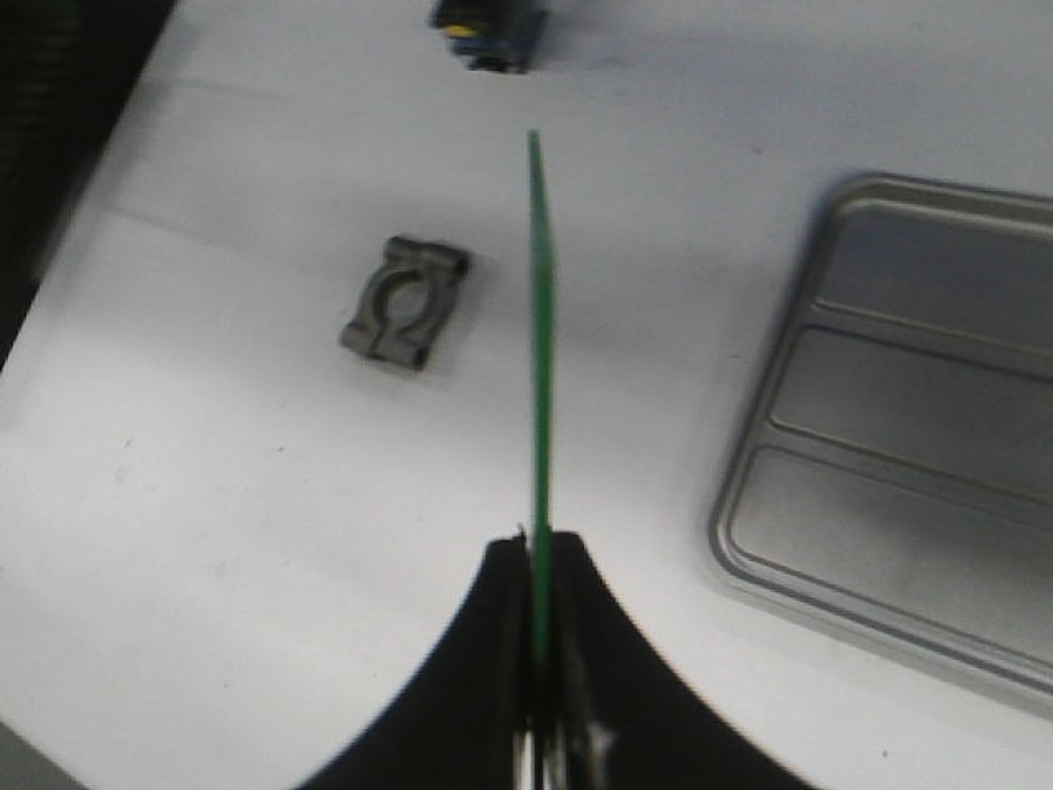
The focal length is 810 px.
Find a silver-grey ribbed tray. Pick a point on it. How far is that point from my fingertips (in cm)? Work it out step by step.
Where the fingertips would meet: at (542, 598), depth ≈ 11.7 cm
Silver-grey ribbed tray: at (922, 479), depth ≈ 25.0 cm
Forward = object depth - fingertip depth = 25.0 - 11.7 = 13.3 cm
Right of the fingertips ≈ 12.0 cm
Down from the fingertips ≈ 0.0 cm
Straight-line distance = sqrt(forward^2 + right^2 + down^2) = sqrt(13.3^2 + 12.0^2 + 0.0^2) = 17.9 cm
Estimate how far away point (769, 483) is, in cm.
26.7
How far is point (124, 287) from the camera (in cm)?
42.4
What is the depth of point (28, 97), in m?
0.442
